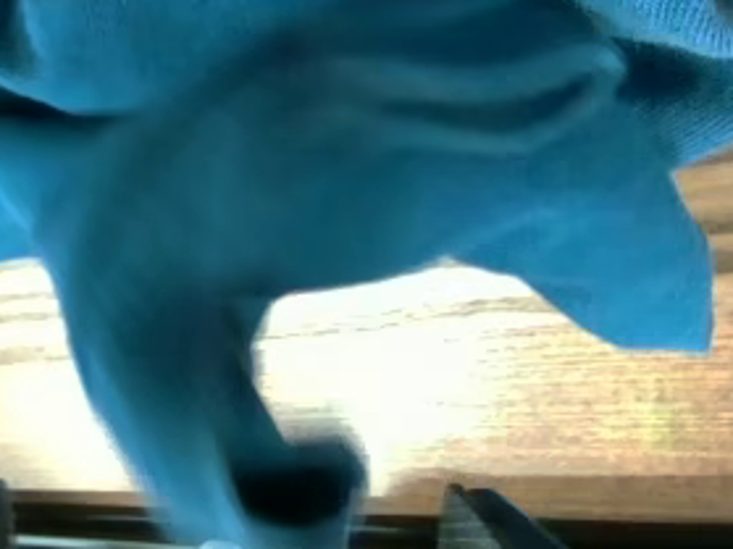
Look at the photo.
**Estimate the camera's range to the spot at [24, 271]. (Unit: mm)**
It's about 302 millimeters away.

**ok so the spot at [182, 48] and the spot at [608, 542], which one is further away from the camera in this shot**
My answer is the spot at [608, 542].

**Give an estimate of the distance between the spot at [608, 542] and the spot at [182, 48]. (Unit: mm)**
Around 208 millimeters, point to point.

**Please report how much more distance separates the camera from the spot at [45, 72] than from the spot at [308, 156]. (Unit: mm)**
About 30 millimeters.

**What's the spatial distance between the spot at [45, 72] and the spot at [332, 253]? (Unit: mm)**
About 86 millimeters.

